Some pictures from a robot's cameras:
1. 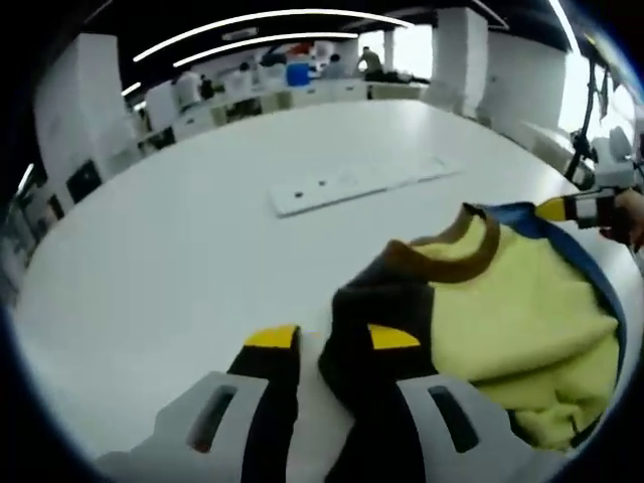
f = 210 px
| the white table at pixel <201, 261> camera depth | 17.9 cm |
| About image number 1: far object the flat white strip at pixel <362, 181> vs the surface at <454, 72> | the surface at <454, 72> |
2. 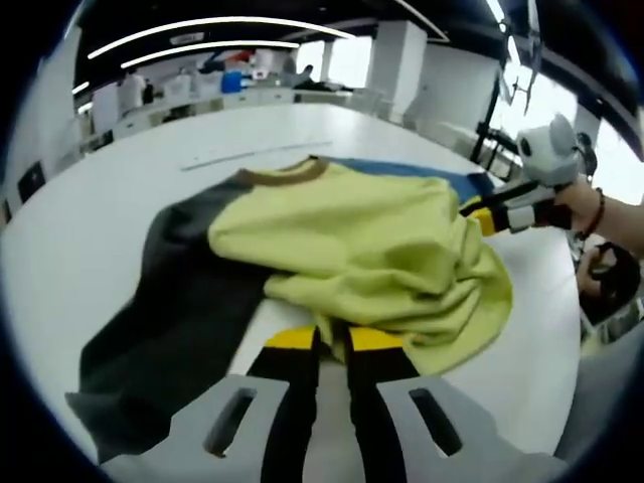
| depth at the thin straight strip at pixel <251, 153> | 32.7 cm |
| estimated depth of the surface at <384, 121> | 75.1 cm |
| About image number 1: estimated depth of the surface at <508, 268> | 14.1 cm |
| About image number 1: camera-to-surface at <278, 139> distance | 40.9 cm |
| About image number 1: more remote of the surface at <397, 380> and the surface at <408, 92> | the surface at <408, 92> |
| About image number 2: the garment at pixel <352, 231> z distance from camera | 15.1 cm |
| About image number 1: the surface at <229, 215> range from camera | 22.7 cm |
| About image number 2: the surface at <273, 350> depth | 8.4 cm |
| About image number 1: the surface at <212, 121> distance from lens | 153.2 cm |
